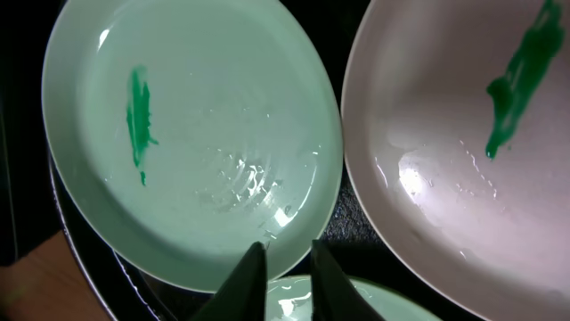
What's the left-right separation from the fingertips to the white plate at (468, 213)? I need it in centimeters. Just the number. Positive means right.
8.8

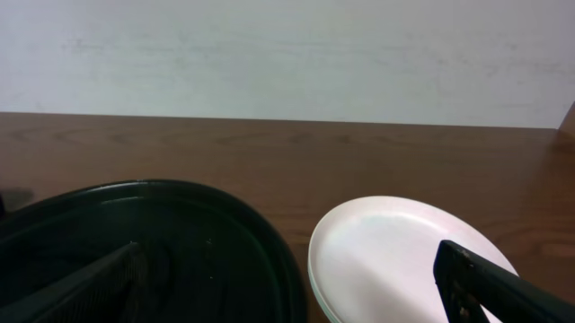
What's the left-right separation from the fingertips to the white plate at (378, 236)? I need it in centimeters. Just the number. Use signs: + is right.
10.3

